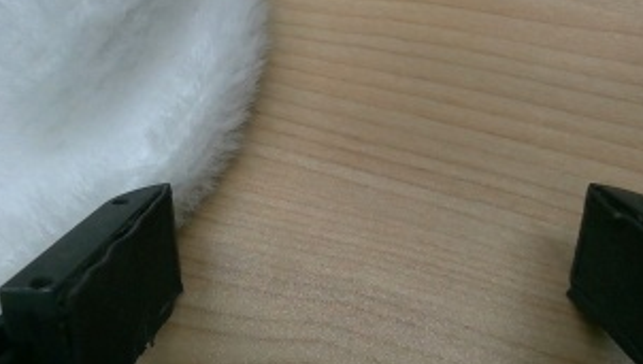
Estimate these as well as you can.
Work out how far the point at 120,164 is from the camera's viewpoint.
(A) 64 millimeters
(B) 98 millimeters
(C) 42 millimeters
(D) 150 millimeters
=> (B)
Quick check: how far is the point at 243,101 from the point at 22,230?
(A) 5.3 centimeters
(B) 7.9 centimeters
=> (A)
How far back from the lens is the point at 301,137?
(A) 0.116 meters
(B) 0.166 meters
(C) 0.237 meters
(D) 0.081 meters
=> (A)
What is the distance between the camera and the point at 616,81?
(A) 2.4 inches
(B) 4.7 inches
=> (B)
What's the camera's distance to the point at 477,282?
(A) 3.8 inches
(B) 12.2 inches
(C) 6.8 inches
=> (A)
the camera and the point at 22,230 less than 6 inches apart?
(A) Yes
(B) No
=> (A)
